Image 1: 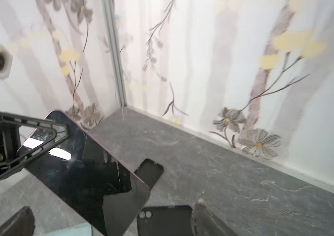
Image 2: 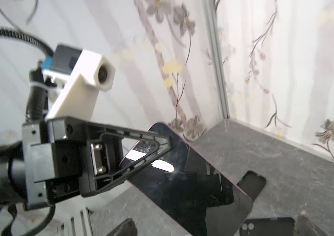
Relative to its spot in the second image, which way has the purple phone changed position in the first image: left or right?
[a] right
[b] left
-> b
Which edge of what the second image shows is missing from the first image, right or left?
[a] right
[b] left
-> b
